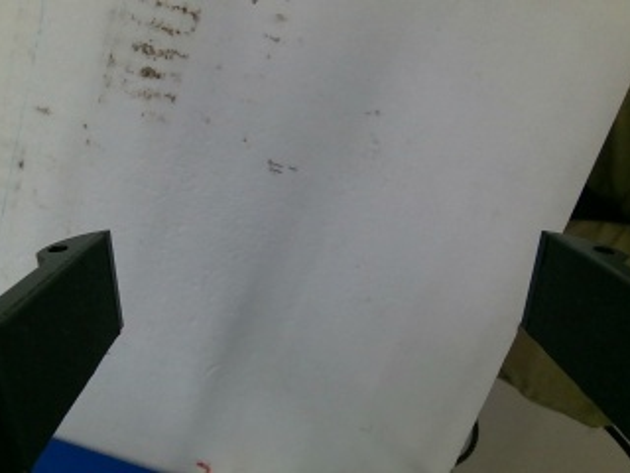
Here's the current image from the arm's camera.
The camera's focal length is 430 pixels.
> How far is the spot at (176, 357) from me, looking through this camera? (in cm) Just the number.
24.5
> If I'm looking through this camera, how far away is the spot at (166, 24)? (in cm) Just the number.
21.5
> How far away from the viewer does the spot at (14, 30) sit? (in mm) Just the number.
209
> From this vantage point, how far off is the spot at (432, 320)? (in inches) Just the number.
10.0
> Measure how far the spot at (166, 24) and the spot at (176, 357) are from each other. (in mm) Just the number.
183
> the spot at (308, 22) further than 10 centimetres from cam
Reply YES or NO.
YES
